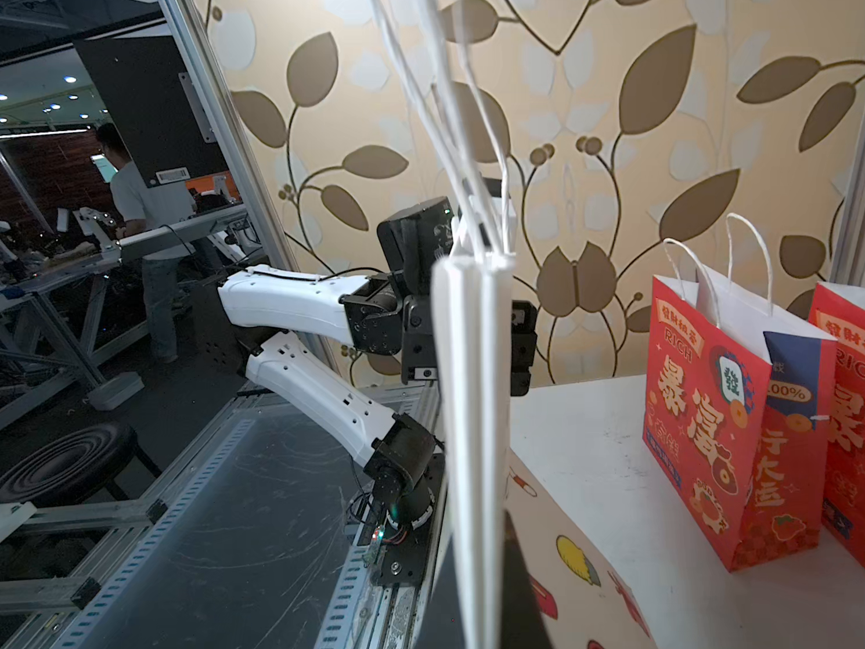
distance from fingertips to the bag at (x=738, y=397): 380 millimetres
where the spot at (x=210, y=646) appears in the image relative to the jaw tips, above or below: below
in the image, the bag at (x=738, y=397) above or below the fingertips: above
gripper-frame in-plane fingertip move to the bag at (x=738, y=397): 246 millimetres to the right / 150 millimetres down
